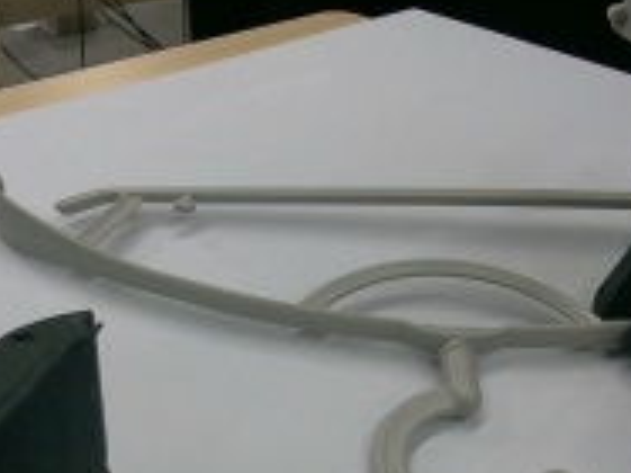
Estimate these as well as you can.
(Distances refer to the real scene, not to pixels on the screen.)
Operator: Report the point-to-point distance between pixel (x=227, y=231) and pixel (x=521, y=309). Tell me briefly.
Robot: It's about 14.0 centimeters.
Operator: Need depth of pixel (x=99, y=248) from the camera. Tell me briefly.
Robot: Somewhere near 32.5 centimeters.
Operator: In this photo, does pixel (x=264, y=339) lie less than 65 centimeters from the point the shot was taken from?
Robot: Yes
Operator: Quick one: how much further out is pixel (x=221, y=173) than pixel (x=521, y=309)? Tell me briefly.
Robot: Roughly 9.2 centimeters farther from the camera.
